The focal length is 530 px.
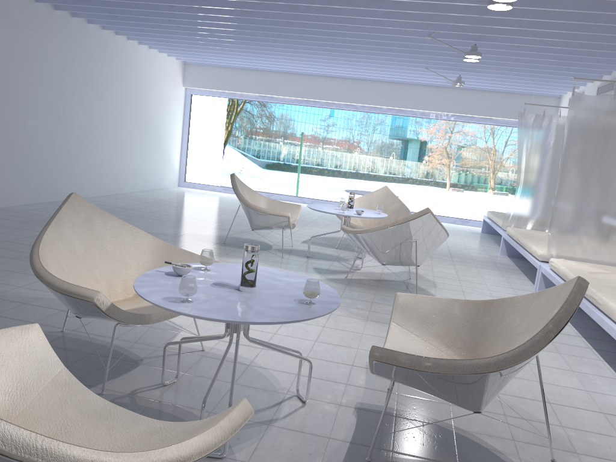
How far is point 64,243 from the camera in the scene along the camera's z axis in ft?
8.40

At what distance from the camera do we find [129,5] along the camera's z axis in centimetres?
618

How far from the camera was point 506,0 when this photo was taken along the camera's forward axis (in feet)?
11.8

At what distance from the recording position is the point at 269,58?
8.74m

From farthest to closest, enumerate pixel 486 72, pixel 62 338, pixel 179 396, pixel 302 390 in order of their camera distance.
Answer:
pixel 486 72
pixel 62 338
pixel 302 390
pixel 179 396

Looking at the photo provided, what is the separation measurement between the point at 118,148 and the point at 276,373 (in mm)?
6955

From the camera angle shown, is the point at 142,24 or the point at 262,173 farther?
the point at 262,173

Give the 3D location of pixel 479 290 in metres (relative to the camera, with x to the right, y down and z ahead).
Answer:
(1.57, 0.55, 4.90)

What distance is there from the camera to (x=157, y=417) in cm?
212

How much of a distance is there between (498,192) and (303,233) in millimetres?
6082

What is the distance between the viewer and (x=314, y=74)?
32.9 feet

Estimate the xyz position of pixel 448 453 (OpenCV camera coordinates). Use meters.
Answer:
(0.55, 0.88, 2.10)

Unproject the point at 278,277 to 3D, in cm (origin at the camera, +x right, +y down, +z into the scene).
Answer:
(-13, 21, 239)

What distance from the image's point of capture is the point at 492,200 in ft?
37.4

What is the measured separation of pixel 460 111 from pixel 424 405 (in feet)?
26.3

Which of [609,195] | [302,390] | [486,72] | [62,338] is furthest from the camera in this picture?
[486,72]

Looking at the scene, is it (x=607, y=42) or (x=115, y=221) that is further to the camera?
(x=607, y=42)

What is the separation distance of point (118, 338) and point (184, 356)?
1.35 ft

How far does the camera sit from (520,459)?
2.12 m

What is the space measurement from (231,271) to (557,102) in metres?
8.65

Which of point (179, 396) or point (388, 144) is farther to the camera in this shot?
point (388, 144)

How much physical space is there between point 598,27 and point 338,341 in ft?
13.0

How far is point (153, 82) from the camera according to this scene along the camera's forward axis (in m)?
9.42
